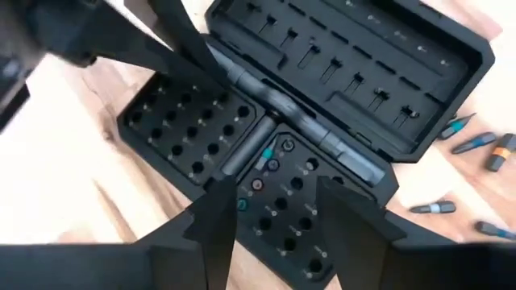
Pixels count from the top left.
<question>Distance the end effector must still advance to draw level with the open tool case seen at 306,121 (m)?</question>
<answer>0.059 metres</answer>
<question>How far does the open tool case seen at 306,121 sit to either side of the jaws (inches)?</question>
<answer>0.8 inches to the right</answer>
